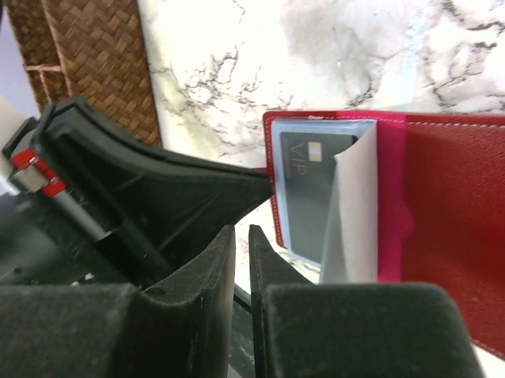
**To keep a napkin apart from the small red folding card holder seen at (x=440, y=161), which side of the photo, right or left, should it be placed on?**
Left

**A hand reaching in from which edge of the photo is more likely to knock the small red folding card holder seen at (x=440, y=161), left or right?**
Right

